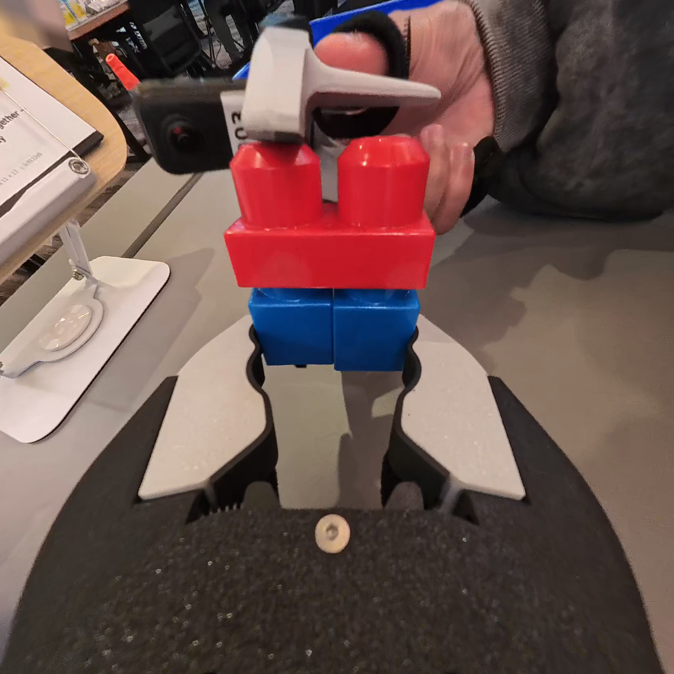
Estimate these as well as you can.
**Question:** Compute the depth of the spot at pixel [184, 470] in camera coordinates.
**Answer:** ~6.2 centimetres

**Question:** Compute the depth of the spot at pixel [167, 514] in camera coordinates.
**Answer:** ~5.5 centimetres

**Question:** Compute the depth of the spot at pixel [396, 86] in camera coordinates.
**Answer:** ~8.6 centimetres

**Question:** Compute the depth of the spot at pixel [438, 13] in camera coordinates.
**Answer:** ~13.5 centimetres

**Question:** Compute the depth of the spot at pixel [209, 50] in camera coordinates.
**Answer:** ~334.2 centimetres

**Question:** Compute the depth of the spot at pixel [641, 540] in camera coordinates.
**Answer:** ~14.2 centimetres

